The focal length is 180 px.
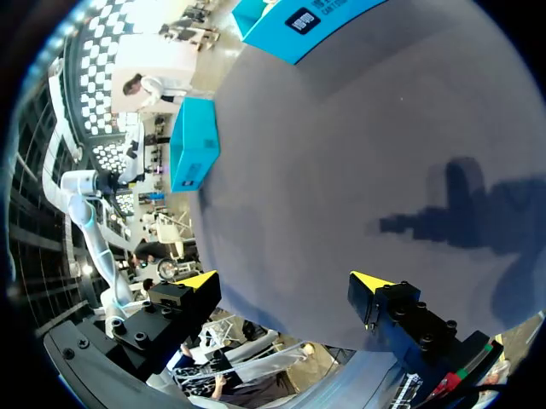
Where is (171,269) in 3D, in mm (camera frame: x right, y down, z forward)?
(-2233, 1190, 2899)

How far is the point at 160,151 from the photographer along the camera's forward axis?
5880 mm

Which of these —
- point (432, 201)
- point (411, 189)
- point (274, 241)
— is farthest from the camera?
point (274, 241)

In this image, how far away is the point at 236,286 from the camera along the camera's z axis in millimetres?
631

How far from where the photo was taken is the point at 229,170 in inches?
22.08

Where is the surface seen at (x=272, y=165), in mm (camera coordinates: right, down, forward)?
(-29, -101, 406)

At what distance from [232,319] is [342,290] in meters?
3.629

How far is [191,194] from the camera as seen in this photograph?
3.140ft

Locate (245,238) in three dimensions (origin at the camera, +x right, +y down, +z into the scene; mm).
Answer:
(-120, 87, 531)

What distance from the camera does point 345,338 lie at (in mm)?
295

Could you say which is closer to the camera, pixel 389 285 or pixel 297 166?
pixel 389 285

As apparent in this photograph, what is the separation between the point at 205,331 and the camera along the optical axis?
9.638ft

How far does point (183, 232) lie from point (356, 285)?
4.925 m

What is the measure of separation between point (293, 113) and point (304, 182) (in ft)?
0.499

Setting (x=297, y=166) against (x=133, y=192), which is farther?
(x=133, y=192)

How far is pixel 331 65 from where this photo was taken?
10.05 inches

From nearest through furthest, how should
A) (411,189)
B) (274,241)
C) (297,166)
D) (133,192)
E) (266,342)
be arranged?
(411,189) → (297,166) → (274,241) → (266,342) → (133,192)

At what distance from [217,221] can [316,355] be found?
69.02 inches

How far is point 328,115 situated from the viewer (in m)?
0.284

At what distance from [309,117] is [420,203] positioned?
0.250 metres

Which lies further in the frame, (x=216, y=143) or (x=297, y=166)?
(x=216, y=143)

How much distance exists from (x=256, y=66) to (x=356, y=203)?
49.5 cm

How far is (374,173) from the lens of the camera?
0.795 ft
